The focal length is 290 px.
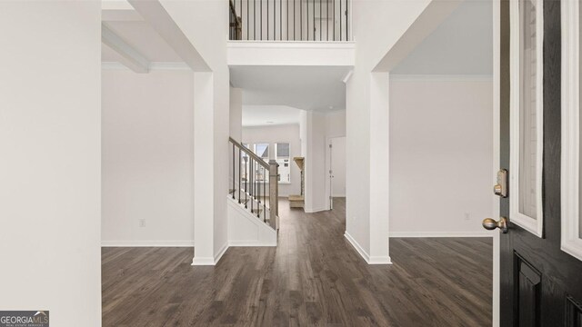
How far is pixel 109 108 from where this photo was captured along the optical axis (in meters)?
4.48

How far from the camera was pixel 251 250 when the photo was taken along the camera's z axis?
13.8ft

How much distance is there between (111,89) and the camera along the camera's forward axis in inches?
177

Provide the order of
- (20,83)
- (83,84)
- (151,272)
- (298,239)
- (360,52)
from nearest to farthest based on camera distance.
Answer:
(20,83) → (83,84) → (151,272) → (360,52) → (298,239)

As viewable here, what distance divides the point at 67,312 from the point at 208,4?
329 centimetres

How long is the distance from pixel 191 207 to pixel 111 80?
233cm

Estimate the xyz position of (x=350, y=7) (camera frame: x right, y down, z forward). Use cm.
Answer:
(97, -253, 470)

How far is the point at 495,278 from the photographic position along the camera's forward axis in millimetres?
1424

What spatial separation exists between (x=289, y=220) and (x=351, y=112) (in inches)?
122

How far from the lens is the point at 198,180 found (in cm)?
360

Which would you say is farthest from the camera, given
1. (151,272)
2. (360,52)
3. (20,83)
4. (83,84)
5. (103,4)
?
(360,52)

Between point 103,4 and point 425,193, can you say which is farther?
point 425,193

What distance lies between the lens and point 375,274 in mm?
3240

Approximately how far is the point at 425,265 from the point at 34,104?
3896 mm

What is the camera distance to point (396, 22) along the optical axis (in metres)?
2.73

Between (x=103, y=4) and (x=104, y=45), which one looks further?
(x=104, y=45)

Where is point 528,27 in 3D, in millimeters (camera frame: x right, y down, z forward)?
(889, -508, 1081)

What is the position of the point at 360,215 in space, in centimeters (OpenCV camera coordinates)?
(100, 75, 415)

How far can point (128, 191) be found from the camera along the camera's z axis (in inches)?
175

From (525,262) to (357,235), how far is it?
130 inches

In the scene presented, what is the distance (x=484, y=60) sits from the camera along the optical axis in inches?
166

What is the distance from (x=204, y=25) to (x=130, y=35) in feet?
3.17

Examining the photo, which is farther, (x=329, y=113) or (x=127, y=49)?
(x=329, y=113)
